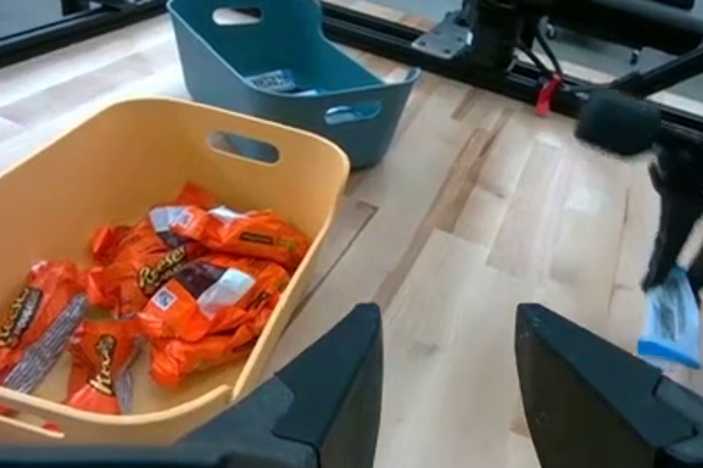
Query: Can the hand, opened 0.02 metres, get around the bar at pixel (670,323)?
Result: No.
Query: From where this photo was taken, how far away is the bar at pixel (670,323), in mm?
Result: 315 millimetres, roughly.
